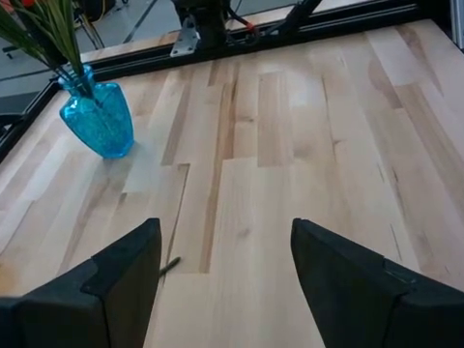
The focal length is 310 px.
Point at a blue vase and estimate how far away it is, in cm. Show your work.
Pixel: (96, 116)
Opposite edges: (77, 76), (118, 157)
Apparent size = √((118 - 77)² + (157 - 76)²) = 91 px
True size ≈ 12.4 cm
Depth = focal length · true size / apparent size = 310 · 12.4 / 91 = 42.2 cm
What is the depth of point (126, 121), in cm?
45.2
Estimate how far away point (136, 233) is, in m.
0.092
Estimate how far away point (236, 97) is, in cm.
49.2
